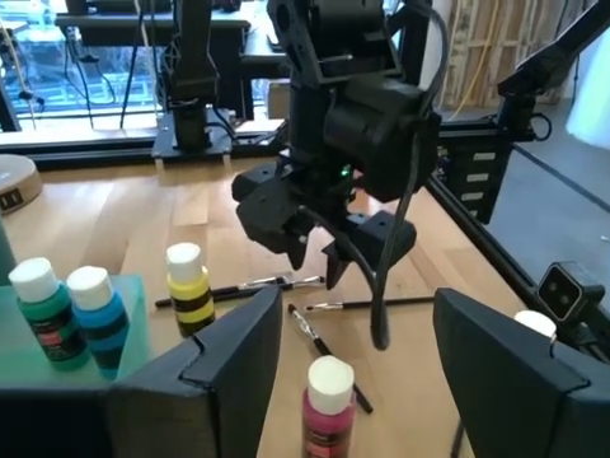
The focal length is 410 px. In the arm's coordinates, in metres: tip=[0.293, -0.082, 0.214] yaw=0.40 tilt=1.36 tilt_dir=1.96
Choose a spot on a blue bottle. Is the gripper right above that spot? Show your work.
Blue bottle: at (99, 311)
Going straight down, the gripper lands: below the image
Gap right in the image ≈ -0.167 m
Gap up in the image ≈ 0.143 m
Image right, in the arm's axes = (cos(yaw), sin(yaw)) = (cos(0.40), sin(0.40)) = (0.921, 0.389)
Image up, in the arm's axes = (-sin(yaw), cos(yaw)) = (-0.389, 0.921)
Move = gap right × image right + gap up × image up = -0.167 × (0.921, 0.389) + 0.143 × (-0.389, 0.921) = (-0.209, 0.067) m
Goal = tip + move = (0.293, -0.082) + (-0.209, 0.067) = (0.084, -0.015) m
Length of the move = √((-0.209)² + 0.067²) = 0.219 m
Lined up (within 0.02 m)? 0.219 ≥ 0.02, so no
